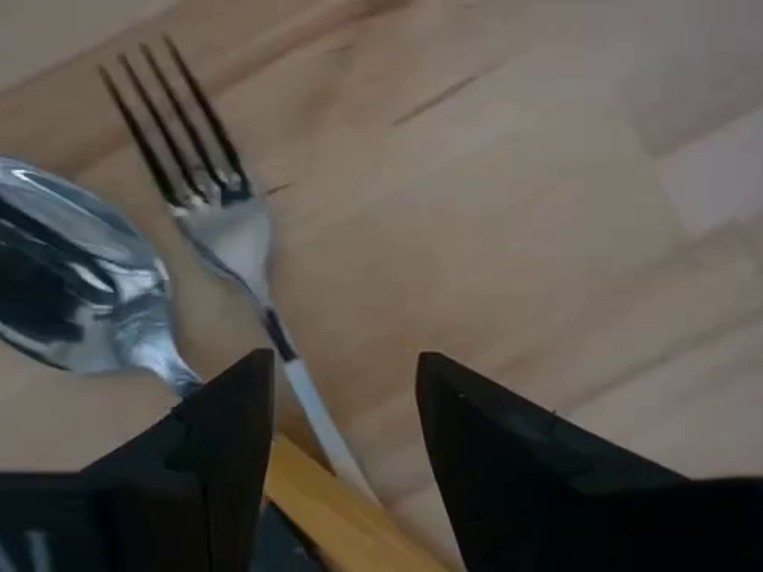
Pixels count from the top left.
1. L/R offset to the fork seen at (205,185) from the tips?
Left by 35 mm
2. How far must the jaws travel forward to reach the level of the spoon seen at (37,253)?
~16 mm
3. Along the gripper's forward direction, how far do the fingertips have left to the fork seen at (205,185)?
~29 mm
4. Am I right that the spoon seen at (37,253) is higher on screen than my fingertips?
Yes
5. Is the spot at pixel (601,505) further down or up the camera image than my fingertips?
Down
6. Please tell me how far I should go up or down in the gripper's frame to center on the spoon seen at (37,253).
Up by 24 mm
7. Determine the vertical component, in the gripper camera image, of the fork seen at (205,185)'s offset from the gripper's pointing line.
Up by 37 mm
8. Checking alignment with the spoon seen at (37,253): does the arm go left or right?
Left
